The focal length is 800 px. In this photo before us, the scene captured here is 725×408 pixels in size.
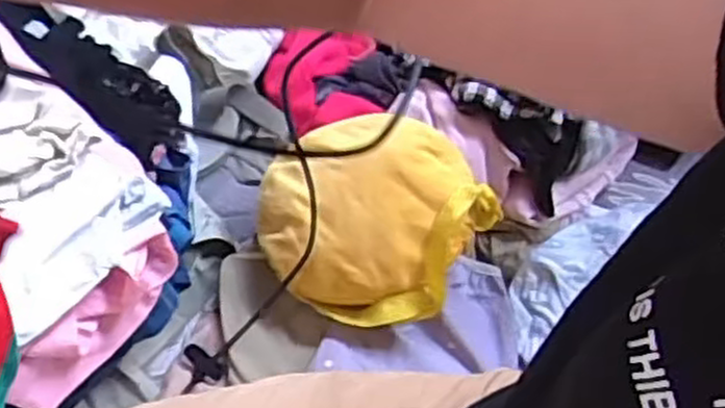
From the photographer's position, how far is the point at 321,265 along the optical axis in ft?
2.18

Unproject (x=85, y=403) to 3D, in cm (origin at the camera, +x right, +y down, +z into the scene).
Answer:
(-22.2, 16.0, 64.4)

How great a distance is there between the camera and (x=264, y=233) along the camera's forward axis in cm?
70.2

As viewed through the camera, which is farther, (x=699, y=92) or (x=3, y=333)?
(x=3, y=333)

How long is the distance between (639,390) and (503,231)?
461mm

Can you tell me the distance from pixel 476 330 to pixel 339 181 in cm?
18.9

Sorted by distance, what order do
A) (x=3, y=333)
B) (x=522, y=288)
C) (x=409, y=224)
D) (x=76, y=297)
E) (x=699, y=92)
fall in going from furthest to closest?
(x=522, y=288) > (x=409, y=224) > (x=76, y=297) > (x=3, y=333) > (x=699, y=92)

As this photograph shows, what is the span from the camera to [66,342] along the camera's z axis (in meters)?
0.56

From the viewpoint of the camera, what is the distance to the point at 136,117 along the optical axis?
70.2cm

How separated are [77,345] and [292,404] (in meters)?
0.16

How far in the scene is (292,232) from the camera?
0.67 metres

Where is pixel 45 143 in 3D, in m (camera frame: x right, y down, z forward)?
(-0.229, -0.044, 0.578)

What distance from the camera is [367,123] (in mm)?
690

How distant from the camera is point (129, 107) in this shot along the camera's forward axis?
2.287ft

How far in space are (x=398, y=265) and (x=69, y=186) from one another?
0.26m

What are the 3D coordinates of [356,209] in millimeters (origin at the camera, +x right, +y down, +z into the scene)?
(-5, 5, 656)

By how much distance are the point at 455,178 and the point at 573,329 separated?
32.7 centimetres

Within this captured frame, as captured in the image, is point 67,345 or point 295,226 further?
point 295,226

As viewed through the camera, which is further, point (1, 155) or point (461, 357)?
point (461, 357)

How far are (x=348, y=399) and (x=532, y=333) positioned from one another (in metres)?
0.21

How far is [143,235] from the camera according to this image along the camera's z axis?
573mm

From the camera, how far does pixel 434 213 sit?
0.66 metres

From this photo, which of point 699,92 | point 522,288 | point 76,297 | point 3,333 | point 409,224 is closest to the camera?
point 699,92
